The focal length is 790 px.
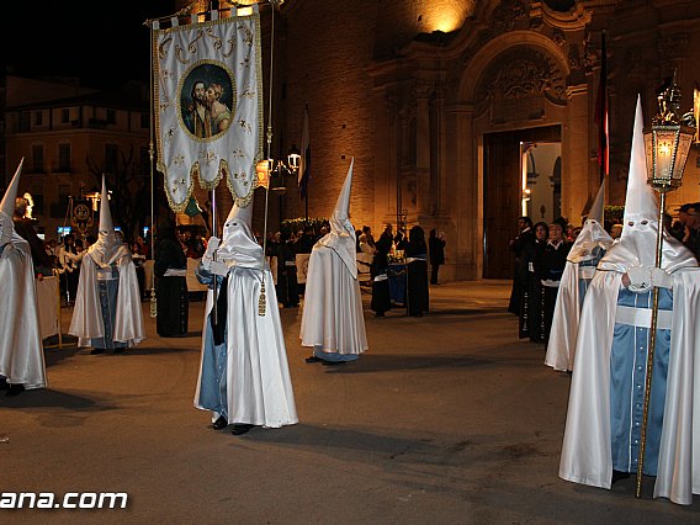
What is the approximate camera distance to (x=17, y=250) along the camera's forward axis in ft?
30.2

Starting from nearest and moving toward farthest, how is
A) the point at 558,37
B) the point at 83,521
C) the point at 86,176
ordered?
1. the point at 83,521
2. the point at 558,37
3. the point at 86,176

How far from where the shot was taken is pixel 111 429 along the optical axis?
291 inches

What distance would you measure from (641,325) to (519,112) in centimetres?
2100

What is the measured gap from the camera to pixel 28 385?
9.12 m

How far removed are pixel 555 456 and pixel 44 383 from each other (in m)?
5.87

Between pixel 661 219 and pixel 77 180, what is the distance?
2205 inches

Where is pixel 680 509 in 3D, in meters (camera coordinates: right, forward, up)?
(2.18, 5.25, -1.63)

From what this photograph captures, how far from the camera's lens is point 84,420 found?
7.78m

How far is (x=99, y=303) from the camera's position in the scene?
1256 cm

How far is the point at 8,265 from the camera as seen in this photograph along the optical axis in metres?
8.99

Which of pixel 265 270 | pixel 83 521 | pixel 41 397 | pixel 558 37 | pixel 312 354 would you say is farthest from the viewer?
pixel 558 37

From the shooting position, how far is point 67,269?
21.5 metres

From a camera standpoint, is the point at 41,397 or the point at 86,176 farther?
the point at 86,176

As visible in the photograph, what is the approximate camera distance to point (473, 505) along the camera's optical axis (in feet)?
17.4

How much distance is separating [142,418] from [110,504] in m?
2.57

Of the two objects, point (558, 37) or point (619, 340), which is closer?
point (619, 340)

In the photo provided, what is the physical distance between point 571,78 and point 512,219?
544 centimetres

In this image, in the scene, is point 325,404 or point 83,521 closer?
point 83,521

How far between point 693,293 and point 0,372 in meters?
7.18

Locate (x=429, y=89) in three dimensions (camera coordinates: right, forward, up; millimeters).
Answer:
(2763, 27531, 6020)

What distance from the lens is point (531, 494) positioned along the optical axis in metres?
5.52

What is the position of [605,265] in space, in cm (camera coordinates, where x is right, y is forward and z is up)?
(189, 588, -2)
